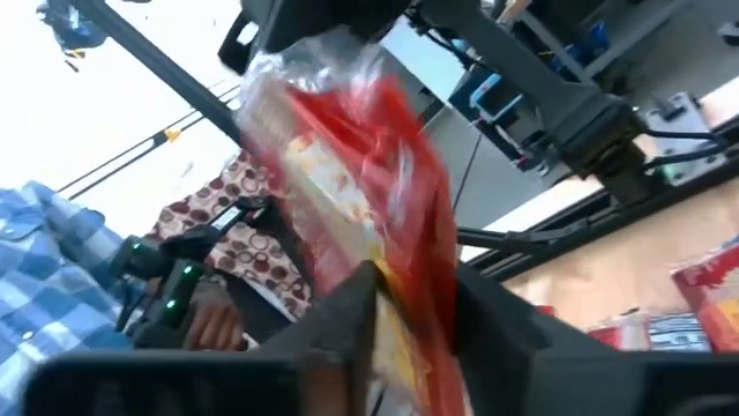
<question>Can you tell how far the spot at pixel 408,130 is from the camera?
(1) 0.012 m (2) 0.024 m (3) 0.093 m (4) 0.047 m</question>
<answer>3</answer>
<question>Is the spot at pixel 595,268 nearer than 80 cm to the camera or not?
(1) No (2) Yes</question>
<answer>2</answer>
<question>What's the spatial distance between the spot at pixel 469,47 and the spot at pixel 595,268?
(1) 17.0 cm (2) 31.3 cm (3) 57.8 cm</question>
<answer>2</answer>
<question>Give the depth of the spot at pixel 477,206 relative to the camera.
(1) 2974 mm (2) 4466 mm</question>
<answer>1</answer>
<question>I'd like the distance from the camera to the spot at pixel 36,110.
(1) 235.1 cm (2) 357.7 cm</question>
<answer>1</answer>
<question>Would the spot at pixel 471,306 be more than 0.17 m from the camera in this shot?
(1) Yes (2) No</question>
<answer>2</answer>
